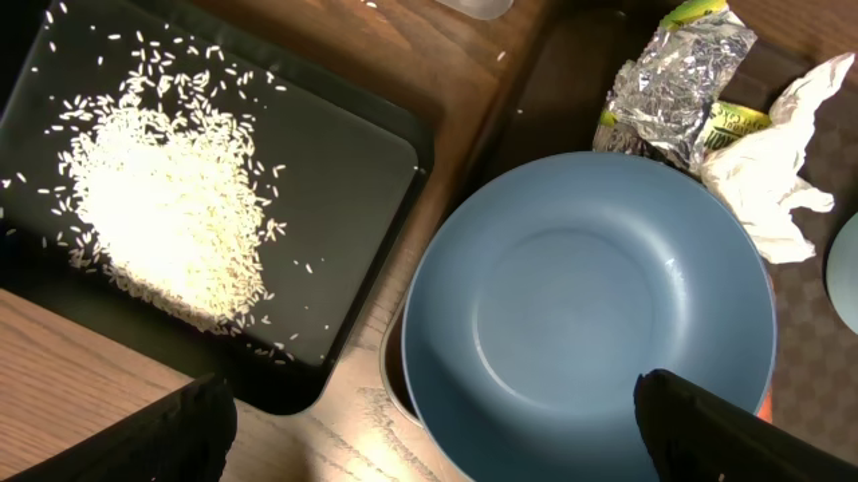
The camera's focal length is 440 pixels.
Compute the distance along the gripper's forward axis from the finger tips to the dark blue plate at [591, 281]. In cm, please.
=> 16.7 cm
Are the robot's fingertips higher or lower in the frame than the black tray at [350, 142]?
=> lower
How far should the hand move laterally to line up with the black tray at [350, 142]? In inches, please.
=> left 2.0 in
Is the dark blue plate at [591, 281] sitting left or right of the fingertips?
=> right
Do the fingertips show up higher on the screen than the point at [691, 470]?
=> yes
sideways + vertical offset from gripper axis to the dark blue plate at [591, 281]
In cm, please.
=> right 10.2 cm, down 7.2 cm
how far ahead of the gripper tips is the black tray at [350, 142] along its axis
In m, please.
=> 0.200 m
